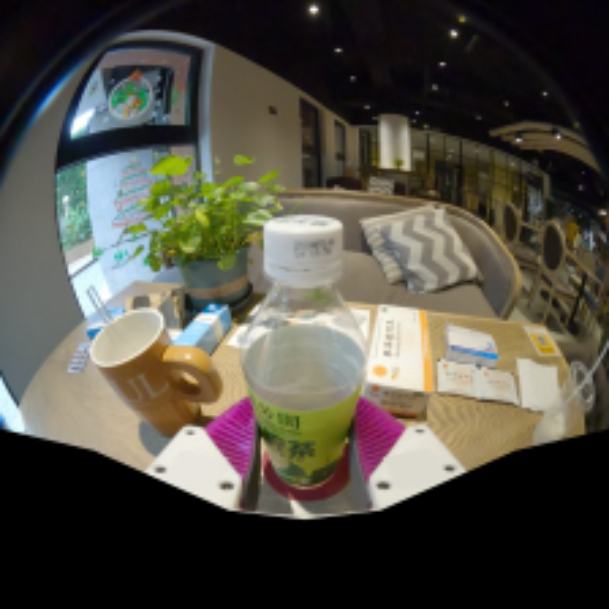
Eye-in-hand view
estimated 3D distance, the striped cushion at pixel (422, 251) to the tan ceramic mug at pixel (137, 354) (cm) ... 104.9
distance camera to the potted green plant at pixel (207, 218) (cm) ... 31.5
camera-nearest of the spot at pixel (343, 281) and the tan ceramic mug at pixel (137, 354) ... tan ceramic mug at pixel (137, 354)
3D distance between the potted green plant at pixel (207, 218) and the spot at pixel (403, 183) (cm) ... 392.1
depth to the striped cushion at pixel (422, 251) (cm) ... 93.3
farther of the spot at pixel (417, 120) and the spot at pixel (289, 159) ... spot at pixel (417, 120)
